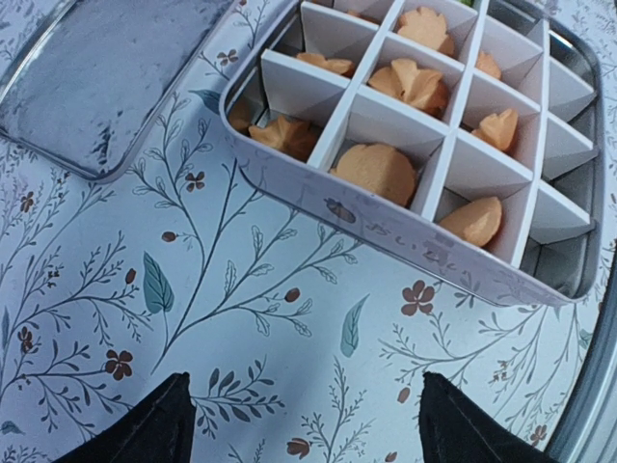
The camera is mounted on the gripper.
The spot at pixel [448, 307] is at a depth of 6 in.
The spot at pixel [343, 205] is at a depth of 5 in.
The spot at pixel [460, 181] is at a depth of 6 in.
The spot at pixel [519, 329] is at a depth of 6 in.
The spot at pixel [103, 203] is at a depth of 7 in.
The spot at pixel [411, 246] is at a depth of 5 in.
